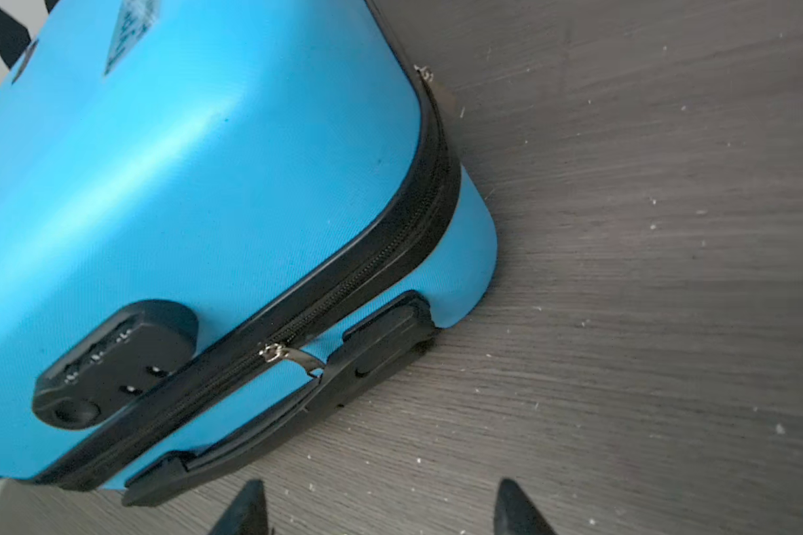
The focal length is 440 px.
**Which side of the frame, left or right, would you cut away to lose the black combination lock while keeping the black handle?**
Left

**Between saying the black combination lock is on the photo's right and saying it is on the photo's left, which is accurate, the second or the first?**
The second

